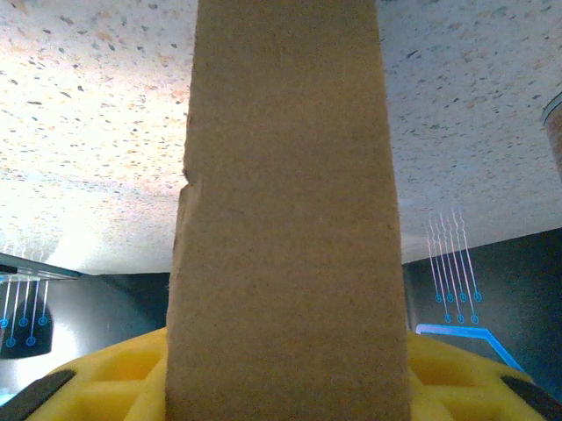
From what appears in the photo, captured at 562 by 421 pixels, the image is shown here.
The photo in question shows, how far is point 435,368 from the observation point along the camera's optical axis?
0.231 ft

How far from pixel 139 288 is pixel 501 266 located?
72.0 cm

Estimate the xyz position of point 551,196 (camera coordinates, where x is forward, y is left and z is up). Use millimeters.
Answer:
(289, -231, 12)

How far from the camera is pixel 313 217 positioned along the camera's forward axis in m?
0.06

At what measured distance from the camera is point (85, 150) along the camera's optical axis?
163 mm

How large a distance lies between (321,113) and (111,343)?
2.740 feet

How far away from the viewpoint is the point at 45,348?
28.05 inches

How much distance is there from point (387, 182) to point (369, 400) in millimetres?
36

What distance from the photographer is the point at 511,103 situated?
0.467ft

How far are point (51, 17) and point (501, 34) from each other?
0.422ft

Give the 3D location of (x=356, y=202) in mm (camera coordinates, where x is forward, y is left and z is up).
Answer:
(60, -13, 1)

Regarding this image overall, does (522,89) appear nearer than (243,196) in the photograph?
No

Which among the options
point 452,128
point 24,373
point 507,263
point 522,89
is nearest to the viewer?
point 522,89

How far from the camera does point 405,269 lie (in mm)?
829

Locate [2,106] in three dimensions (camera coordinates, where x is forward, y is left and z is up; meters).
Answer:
(0.125, 0.103, 0.038)

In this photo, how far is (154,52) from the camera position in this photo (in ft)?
0.34

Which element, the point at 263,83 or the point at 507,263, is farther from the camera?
the point at 507,263

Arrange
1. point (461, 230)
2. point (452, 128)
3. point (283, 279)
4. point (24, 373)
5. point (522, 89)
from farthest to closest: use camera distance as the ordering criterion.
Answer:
point (24, 373) → point (461, 230) → point (452, 128) → point (522, 89) → point (283, 279)

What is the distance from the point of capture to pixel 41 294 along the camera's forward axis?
2.400 ft

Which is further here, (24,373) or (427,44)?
(24,373)

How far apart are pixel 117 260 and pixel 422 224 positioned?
43.2 cm

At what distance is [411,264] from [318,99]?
80.7cm

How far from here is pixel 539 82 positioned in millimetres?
129
